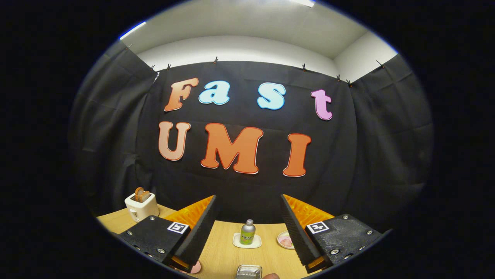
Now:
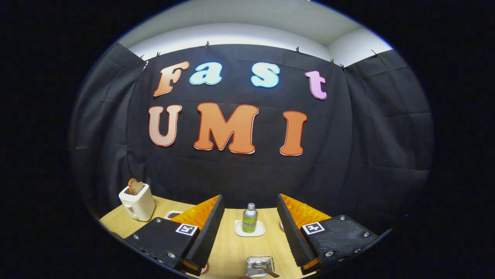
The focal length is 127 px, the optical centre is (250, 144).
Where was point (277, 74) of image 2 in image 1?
[282, 95]
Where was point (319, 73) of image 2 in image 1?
[324, 92]
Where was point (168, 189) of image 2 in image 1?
[173, 200]
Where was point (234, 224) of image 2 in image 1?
[233, 236]
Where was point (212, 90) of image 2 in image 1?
[219, 110]
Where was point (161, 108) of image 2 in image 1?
[170, 124]
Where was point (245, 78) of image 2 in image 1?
[252, 99]
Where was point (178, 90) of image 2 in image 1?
[188, 107]
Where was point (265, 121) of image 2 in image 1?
[269, 143]
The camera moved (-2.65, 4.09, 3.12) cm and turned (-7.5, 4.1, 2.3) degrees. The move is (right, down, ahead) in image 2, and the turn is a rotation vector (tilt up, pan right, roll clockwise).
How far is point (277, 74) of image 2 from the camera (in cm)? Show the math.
Match in image 1: (282, 95)
Lens distortion: too large to triangulate
Estimated depth: about 68.2 cm
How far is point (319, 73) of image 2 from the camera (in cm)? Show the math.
Match in image 1: (324, 92)
Lens distortion: too large to triangulate
Estimated depth: about 69.3 cm
